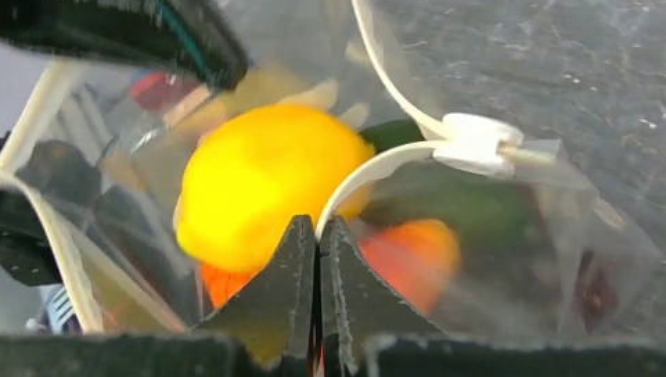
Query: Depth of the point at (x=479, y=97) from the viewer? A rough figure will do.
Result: 433 mm.
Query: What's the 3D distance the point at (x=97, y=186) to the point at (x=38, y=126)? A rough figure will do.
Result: 34 mm.
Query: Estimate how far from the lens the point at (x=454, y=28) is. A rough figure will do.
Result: 480 mm.
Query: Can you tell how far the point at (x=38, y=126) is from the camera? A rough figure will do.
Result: 217 mm.
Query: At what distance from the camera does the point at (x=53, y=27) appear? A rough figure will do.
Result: 191 mm.
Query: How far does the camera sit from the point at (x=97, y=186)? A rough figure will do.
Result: 239 mm.
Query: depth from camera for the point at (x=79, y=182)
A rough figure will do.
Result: 233 mm.
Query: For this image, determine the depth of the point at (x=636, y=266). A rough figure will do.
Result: 322 mm.
